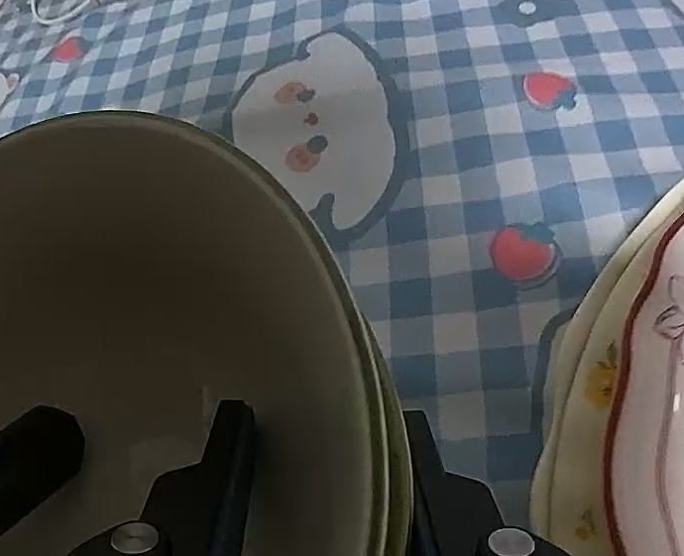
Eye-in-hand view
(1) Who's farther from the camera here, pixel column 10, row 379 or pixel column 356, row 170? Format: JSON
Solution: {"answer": "pixel column 356, row 170"}
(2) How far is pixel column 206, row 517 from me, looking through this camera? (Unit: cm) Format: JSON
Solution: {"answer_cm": 8.3}
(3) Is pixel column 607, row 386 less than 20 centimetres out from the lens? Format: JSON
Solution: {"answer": true}
